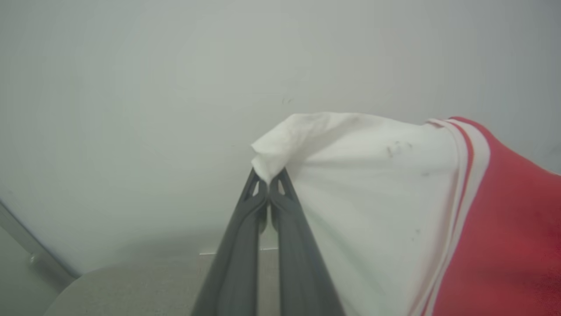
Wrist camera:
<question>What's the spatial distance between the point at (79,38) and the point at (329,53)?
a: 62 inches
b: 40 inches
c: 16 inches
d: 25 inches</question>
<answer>c</answer>
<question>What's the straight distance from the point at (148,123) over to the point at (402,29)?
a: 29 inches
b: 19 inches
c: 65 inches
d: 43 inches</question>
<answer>b</answer>
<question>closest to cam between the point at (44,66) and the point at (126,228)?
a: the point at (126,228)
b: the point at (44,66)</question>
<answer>b</answer>
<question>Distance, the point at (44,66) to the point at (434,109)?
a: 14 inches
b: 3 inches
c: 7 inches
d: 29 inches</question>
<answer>d</answer>
